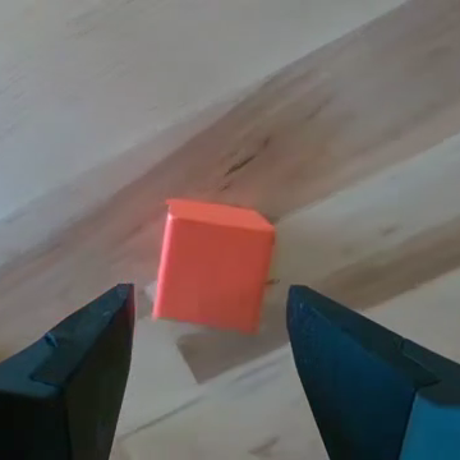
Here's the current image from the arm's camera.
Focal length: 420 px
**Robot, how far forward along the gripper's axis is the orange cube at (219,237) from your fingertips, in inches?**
0.3 in.

